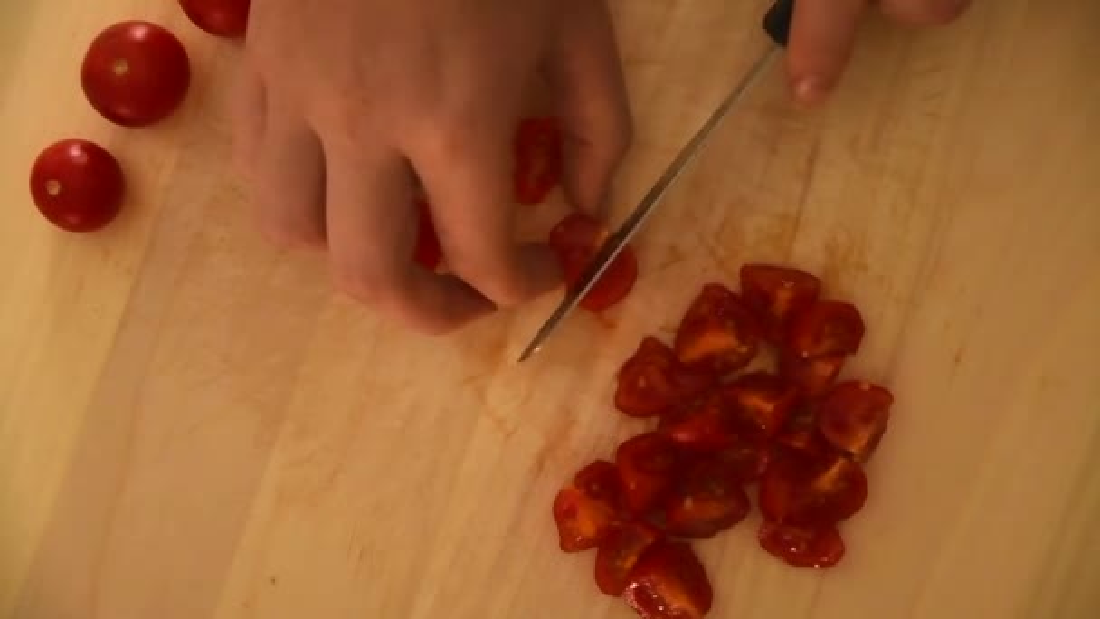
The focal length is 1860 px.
The actual distance between point 972,531 and the cut tomato wedge at 657,380 is close to 8.5 centimeters.
In camera coordinates, the whole cherry tomato at 136,73 has a depth of 46.3 centimeters.
From where the picture was taken, point 921,504 is about 45.5 centimeters away.
The cut tomato wedge at 657,380 appears at a camera distance of 45.5 centimeters.
